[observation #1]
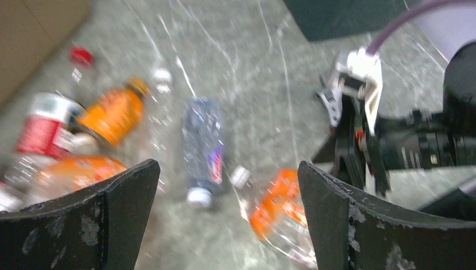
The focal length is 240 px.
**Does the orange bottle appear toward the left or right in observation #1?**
left

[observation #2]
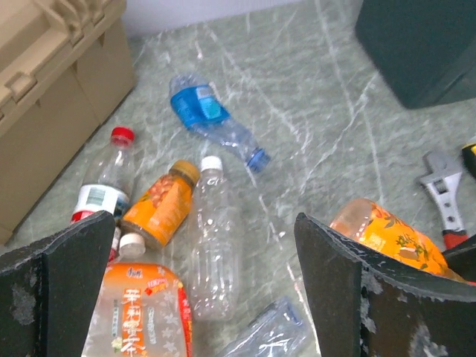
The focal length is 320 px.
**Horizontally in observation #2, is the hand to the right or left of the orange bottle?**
right

